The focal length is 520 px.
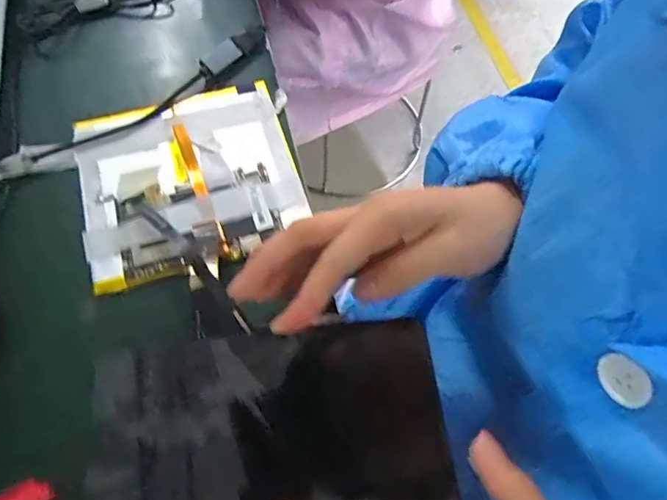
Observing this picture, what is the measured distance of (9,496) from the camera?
0.232m

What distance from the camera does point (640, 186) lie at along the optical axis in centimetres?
20.1

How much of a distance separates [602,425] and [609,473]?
17 millimetres

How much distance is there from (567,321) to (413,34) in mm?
665

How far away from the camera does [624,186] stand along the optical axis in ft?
0.683

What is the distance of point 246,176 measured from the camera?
0.318 meters

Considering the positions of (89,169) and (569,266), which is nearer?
(569,266)

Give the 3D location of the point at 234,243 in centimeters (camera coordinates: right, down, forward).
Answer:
(-5.7, -0.4, 29.6)

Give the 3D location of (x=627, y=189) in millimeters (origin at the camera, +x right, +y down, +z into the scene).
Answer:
(113, -23, 206)

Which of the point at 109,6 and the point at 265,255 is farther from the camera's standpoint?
the point at 109,6

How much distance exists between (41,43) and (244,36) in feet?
0.490

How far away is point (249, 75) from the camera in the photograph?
1.161 feet

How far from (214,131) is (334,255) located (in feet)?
0.456

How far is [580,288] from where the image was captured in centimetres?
22.7

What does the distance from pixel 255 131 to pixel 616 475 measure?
26.0 cm

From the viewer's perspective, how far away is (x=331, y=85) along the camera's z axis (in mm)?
739

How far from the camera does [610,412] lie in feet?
0.682

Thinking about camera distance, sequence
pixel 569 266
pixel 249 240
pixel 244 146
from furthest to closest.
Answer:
pixel 244 146
pixel 249 240
pixel 569 266

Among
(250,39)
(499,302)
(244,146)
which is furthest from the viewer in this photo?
(250,39)

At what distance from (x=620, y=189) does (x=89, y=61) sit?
0.357 meters

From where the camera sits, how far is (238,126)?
1.098ft

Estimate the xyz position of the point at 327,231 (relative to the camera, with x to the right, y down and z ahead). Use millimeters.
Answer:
(-3, -9, 254)
